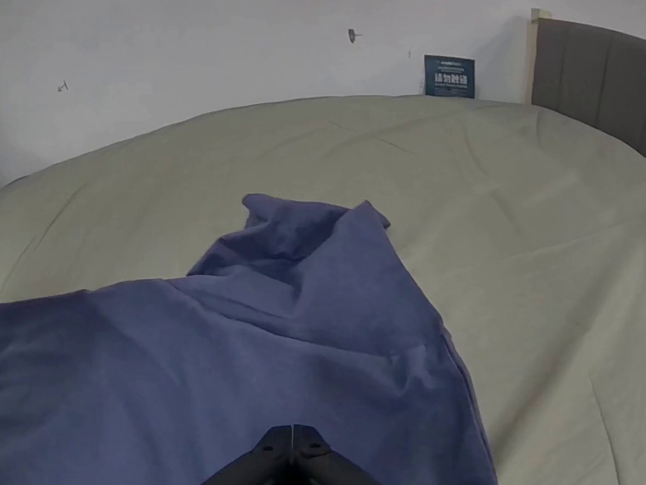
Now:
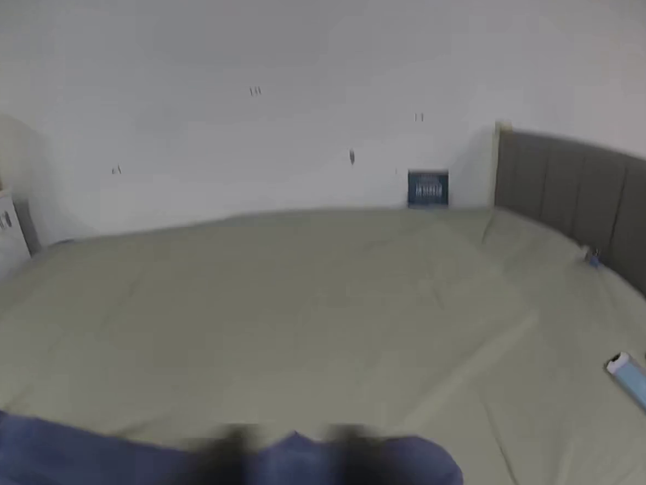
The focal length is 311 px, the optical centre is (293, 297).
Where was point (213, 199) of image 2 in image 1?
[177, 101]
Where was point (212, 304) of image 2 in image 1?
[135, 233]
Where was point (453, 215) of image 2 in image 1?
[486, 108]
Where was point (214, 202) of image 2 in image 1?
[179, 105]
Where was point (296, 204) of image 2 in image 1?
[282, 96]
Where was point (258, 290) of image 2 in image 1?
[206, 203]
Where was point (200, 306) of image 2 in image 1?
[119, 238]
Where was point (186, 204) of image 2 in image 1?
[147, 112]
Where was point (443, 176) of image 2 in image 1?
[469, 63]
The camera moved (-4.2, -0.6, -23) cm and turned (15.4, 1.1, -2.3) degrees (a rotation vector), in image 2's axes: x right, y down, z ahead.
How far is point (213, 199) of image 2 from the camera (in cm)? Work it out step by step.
Match in image 1: (177, 101)
Lens distortion: too large to triangulate
Depth ≈ 118.8 cm
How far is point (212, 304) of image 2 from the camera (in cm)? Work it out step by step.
Match in image 1: (135, 233)
Lens distortion: too large to triangulate
Depth ≈ 57.8 cm
